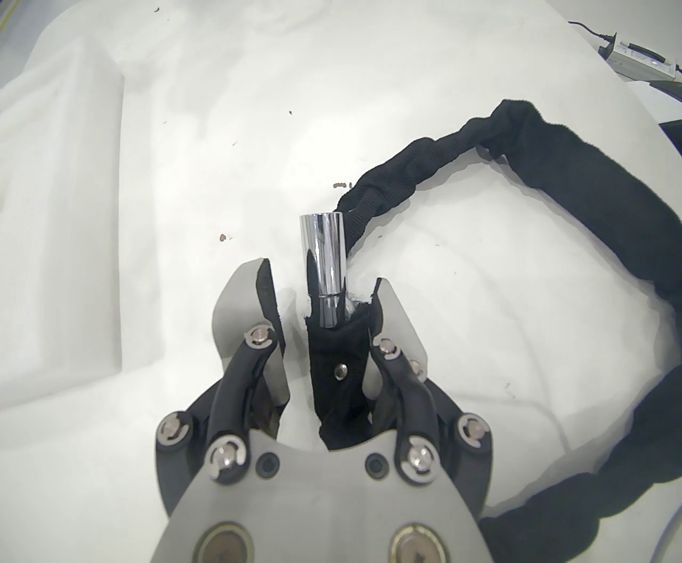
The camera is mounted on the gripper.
Input: What's the depth of the chrome cylinder seen at <322, 250> in this frame (mm)? Tell me briefly.
Output: 108 mm, roughly.
Input: How much extra depth does the spot at pixel <514, 162> have over the spot at pixel <589, 158> (mm)? Tell me briefly.
Output: About 26 mm.
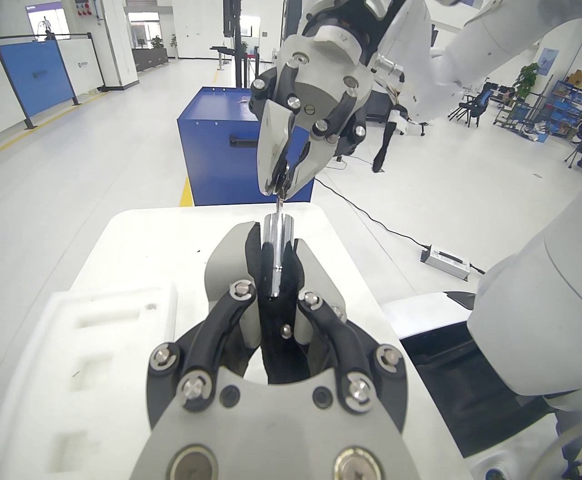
Input: What's the depth of the lock seen at <275, 255> in this frame (mm)? Tell me briefly.
Output: 115 mm, roughly.
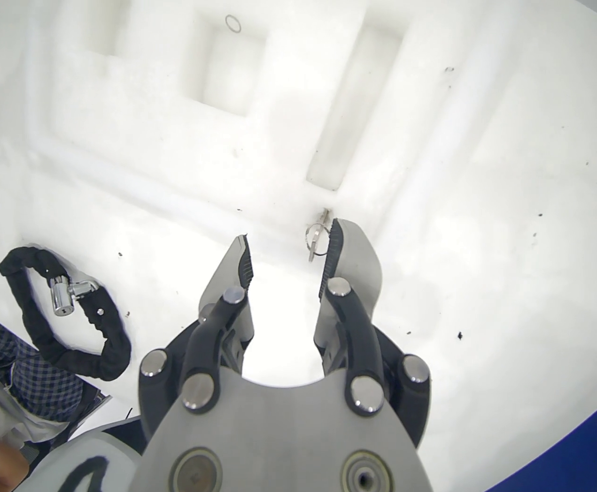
Input: What's the depth of the small silver key seen at <316, 238> in this frame (mm)? Tell me briefly.
Output: 160 mm, roughly.
